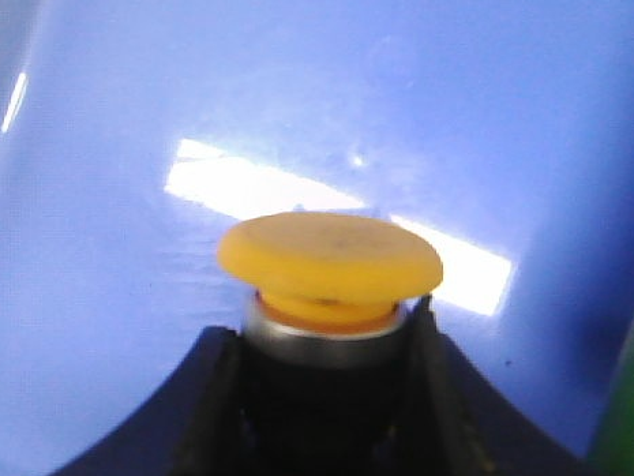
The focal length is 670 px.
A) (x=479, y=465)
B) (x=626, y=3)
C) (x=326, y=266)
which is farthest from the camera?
(x=626, y=3)

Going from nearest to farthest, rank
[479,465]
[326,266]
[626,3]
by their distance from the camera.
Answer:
[479,465] → [326,266] → [626,3]

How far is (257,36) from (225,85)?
18 mm

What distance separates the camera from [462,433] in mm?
86

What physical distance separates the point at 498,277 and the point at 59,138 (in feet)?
0.466

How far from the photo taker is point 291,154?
0.684ft

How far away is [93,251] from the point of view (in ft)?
0.685

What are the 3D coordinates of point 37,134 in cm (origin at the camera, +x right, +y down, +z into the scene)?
(-8.6, -3.2, 20.8)

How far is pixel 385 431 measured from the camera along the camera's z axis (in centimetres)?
12.0

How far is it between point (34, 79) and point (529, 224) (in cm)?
15.9

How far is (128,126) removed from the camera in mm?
209

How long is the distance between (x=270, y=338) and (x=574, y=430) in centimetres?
13.4

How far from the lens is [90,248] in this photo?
0.685 feet

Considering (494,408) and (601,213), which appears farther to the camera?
(601,213)

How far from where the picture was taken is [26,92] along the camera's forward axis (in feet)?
0.680

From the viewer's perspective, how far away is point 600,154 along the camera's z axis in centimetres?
20.3

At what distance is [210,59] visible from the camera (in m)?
0.209

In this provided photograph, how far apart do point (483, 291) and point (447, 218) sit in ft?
0.081

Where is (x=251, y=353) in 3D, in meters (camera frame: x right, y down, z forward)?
(-0.011, 0.020, 0.115)

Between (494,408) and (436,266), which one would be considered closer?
(494,408)

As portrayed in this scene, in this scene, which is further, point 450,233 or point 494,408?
point 450,233

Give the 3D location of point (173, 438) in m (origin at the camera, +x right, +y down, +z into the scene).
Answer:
(-0.017, 0.024, 0.080)

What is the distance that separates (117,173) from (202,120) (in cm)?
3.1
